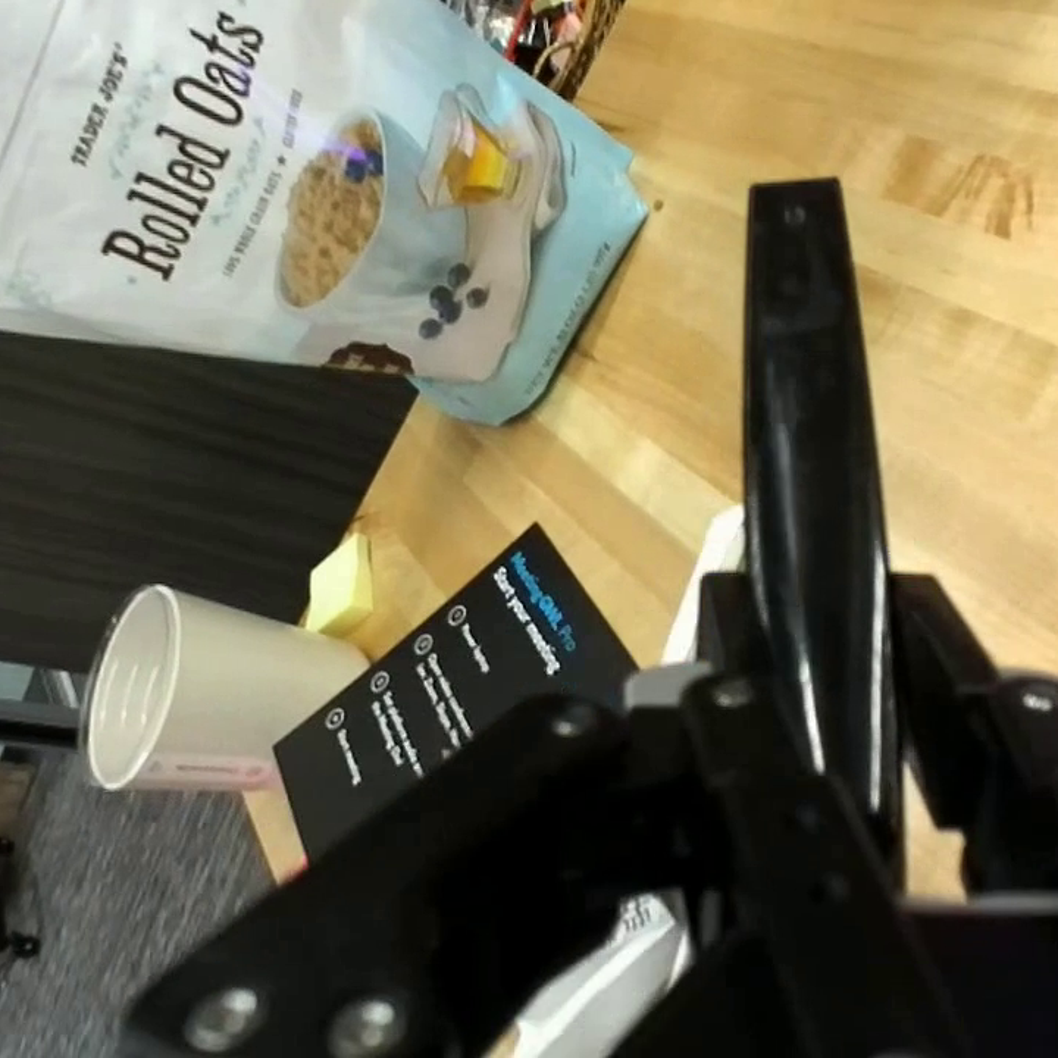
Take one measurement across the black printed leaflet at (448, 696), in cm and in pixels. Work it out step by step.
Real span ~ 17.6 cm
Edges: (290, 806), (589, 599)
Apparent span = sqrt((589 - 290)**2 + (806 - 599)**2) = 364 px
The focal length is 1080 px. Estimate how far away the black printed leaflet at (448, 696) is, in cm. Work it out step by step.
Depth = focal length * real span / apparent span = 1080 * 17.6 / 364 = 52.2 cm
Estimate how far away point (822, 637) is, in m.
0.150
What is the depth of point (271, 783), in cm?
54.8
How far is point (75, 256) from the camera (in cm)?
40.0
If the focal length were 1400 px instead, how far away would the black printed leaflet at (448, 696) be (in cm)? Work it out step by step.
Depth = focal length * real span / apparent span = 1400 * 17.6 / 364 = 67.7 cm
